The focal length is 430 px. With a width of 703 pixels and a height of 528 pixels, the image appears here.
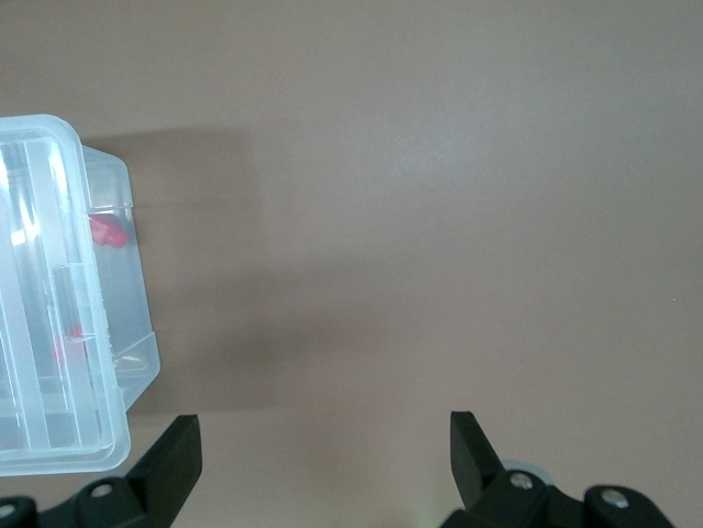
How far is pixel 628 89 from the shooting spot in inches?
21.98

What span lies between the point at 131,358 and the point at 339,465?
13.69 inches

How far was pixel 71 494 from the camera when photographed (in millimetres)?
658

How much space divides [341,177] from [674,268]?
48.7 cm

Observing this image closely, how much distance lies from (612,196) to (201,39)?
0.600m

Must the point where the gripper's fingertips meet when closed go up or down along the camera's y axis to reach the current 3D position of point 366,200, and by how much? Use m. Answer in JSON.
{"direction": "up", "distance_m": 0.150}

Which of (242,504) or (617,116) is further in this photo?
(242,504)

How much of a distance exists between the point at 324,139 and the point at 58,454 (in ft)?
1.639

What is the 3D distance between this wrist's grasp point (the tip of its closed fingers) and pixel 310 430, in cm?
52.8

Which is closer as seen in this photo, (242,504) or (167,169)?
(167,169)

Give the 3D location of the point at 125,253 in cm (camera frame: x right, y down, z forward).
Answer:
(-31.7, -1.7, 58.6)

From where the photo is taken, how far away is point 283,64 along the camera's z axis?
22.46 inches

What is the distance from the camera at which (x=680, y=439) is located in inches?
24.87

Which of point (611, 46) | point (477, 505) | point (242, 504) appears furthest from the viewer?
point (242, 504)

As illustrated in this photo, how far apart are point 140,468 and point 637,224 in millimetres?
661

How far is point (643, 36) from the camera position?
0.548 metres

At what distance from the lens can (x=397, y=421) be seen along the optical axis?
2.114 feet

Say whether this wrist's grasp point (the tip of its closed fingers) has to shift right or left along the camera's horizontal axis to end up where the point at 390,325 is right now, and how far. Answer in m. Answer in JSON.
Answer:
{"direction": "right", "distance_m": 0.064}

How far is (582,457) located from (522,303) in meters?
0.262

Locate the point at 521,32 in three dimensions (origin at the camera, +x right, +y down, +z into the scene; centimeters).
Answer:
(21.9, -30.6, 55.3)

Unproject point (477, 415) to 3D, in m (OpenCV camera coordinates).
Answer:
(0.185, 0.224, 0.636)

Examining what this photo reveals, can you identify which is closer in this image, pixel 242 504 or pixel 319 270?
pixel 319 270

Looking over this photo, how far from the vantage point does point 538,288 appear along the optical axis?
604mm

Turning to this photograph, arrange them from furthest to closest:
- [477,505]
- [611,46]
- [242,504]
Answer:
[242,504] → [611,46] → [477,505]

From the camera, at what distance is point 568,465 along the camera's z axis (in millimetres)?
644

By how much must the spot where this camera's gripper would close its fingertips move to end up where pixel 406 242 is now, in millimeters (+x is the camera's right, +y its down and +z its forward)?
(85, -92, 438)

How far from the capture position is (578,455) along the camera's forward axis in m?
0.641
